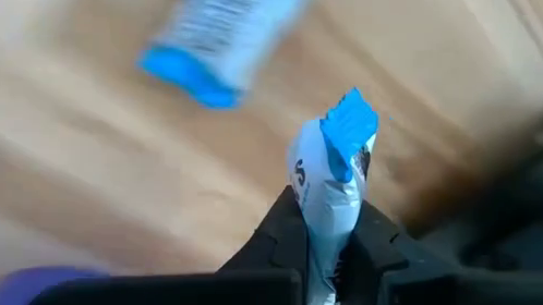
how far is the surface at (47, 222) from the surface at (40, 14) in real life
(Unit: centimetres) A rough figure will do. Use a full sentence.
The segment joining the surface at (40, 14) and the surface at (47, 222) has a length of 11 centimeters.
What's the range from the camera to the surface at (40, 14)? (Unit: centimetres) A rough figure will do. Use a full sentence.
From the lens, the surface at (40, 14) is about 13 centimeters away.
Verify: the surface at (180, 144) has smaller depth from the camera than the surface at (116, 261). (yes/no)
Yes.
Can you see whether the surface at (88, 207) or the surface at (112, 289) is farther from the camera? Use a full sentence.
Out of the surface at (88, 207) and the surface at (112, 289), the one further from the camera is the surface at (88, 207).
How far does the camera sit from the surface at (77, 165)? (Unit: centimetres) A rough figure will do. Use a full sentence.
From the lens, the surface at (77, 165) is about 17 centimeters away.
